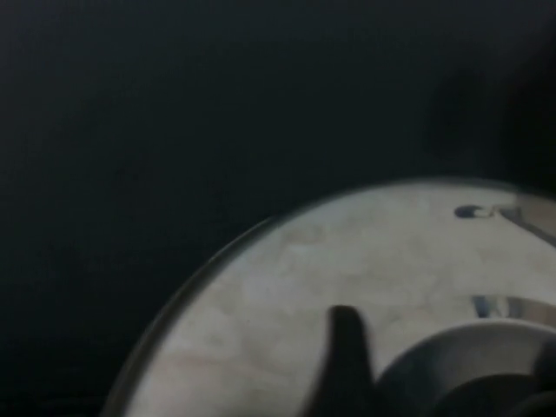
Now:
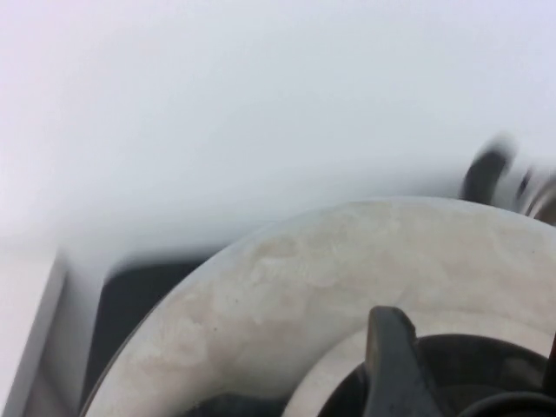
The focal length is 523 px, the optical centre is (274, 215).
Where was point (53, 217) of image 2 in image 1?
out of view
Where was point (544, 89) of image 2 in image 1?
out of view
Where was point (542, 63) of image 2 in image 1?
out of view
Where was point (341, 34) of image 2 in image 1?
out of view
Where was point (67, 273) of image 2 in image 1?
out of view
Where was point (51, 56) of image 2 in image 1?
out of view
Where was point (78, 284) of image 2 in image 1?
out of view
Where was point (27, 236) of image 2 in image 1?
out of view
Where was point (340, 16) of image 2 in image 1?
out of view
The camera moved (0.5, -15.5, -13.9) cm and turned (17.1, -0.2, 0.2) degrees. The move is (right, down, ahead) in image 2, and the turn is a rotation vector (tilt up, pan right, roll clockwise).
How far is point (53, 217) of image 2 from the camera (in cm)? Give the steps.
In image 1: out of view, so can't triangulate
Depth: about 52.0 cm
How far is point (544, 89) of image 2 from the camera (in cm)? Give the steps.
In image 1: out of view, so can't triangulate
Depth: about 45.0 cm
